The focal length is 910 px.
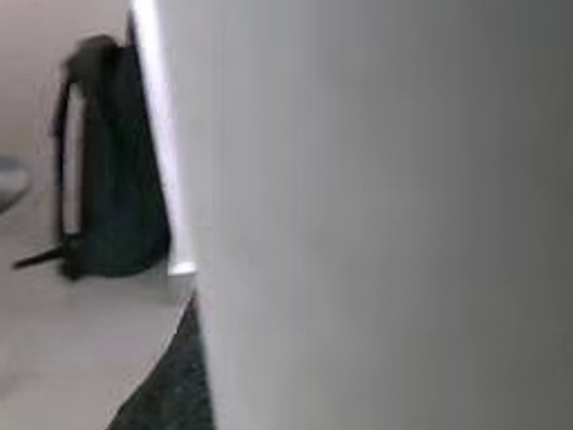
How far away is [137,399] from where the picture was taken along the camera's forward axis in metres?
0.083

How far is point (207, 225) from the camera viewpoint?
0.065 m

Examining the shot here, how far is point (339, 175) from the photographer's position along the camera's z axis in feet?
0.180

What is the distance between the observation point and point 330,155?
5.5 cm

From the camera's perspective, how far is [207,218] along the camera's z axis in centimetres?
6.5

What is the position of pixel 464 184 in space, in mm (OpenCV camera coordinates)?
(10, -2, 51)

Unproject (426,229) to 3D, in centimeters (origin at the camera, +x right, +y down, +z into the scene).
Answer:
(0.8, 0.1, 5.3)

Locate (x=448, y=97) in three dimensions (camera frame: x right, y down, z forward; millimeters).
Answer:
(9, -7, 49)

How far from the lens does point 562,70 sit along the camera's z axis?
46 millimetres

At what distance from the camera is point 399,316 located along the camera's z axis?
0.186 feet

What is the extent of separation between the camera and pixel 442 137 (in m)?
0.050

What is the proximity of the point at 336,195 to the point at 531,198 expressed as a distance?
12mm

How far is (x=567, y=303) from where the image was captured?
0.173ft

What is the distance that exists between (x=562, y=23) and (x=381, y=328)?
0.023 metres

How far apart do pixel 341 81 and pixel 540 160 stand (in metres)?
0.012

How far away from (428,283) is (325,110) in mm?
12
